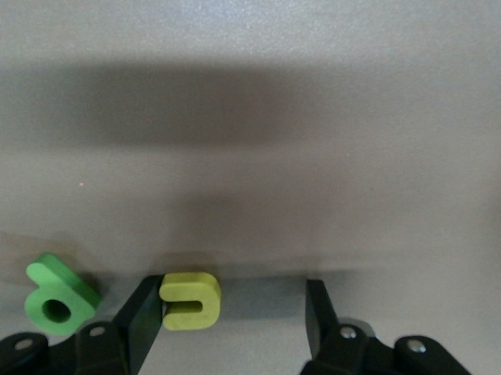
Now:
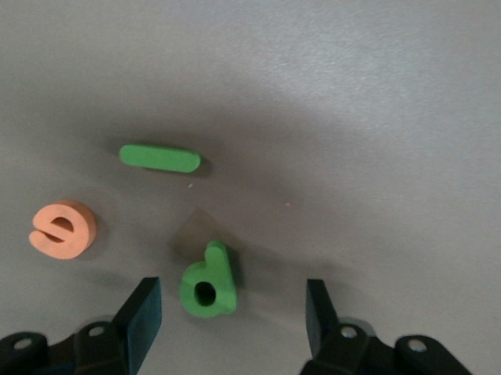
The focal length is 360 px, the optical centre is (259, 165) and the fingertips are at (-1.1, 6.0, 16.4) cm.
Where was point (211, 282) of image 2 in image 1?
[58, 299]
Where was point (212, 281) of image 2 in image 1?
[58, 298]
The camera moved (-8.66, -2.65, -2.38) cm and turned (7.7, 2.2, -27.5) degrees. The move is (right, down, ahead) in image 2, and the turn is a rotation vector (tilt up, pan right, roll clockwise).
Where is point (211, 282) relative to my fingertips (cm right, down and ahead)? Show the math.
In image 1: (58, 299)
Lens distortion: small
Corrected for the turn = (58, 299) rotated by (-7.7, -2.2, 27.5) degrees = (-23, 237)
Shift in x = -23 - 211 = -234 px
Pixels from centre = -23 - 259 = -282 px
Depth = (focal length * move right - pixels from centre * move ahead) / shift = (360 * (-8.66) - (-282) * (-2.38)) / (-234) = (-3117.6 - 671.16) / (-234) = -3788.76 / (-234) = 16.2 cm
Right of the camera = (x - centre x) * depth / focal length = (211 - 259) * 16.2 / 360 = -2.2 cm
Down from the camera = (y - centre y) * depth / focal length = (282 - 165) * 16.2 / 360 = 5.3 cm
From the fingertips = (right, down, depth) - fingertips = (-2.2, 5.3, 16.2) - (-1.1, 6.0, 16.4) = (-1.1, -0.7, -0.2) cm
Between the fingers? yes
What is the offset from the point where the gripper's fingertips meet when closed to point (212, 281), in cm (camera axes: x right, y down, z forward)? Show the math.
In image 1: (58, 298)
Lens distortion: small
Corrected for the turn = (58, 298) rotated by (-7.7, -2.2, 27.5) degrees = (-23, 236)
Shift in x = -23 - 212 = -235 px
Pixels from centre = -23 - 259 = -282 px
Depth = (focal length * move right - pixels from centre * move ahead) / shift = (360 * (-8.66) - (-282) * (-2.38)) / (-235) = (-3117.6 - 671.16) / (-235) = -3788.76 / (-235) = 16.1 cm
Right of the camera = (x - centre x) * depth / focal length = (212 - 259) * 16.1 / 360 = -2.1 cm
Down from the camera = (y - centre y) * depth / focal length = (281 - 165) * 16.1 / 360 = 5.2 cm
From the fingertips = (right, down, depth) - fingertips = (-2.1, 5.2, 16.1) - (-1.1, 6.0, 16.4) = (-1.0, -0.8, -0.3) cm
Between the fingers? yes
